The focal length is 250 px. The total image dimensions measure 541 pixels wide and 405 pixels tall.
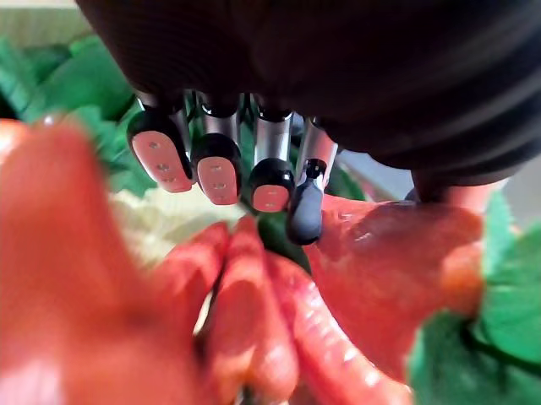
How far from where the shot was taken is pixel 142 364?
8.9cm

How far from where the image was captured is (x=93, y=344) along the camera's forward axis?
89 millimetres

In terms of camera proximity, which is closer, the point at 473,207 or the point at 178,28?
the point at 178,28

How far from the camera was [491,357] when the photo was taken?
8.7 cm

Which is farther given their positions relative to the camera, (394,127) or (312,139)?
(312,139)

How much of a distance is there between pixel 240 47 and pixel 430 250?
0.325ft

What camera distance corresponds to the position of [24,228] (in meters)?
0.12

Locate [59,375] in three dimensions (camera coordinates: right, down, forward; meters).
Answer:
(-0.073, 0.055, 0.085)

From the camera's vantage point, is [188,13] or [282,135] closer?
[188,13]

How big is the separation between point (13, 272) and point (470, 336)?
0.17 meters

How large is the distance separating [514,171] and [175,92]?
0.11 metres

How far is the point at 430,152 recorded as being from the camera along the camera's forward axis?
0.07 metres

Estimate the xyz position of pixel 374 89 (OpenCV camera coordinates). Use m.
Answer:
(0.023, -0.029, 0.060)

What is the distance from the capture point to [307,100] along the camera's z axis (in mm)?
72

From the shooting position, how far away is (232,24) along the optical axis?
6.1 cm

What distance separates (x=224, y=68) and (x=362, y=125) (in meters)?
0.04

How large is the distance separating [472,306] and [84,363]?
0.14 metres

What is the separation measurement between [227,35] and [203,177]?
0.199 ft

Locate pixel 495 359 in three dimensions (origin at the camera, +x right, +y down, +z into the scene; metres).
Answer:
(0.073, 0.050, 0.086)

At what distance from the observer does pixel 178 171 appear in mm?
112

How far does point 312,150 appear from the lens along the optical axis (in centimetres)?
11.0
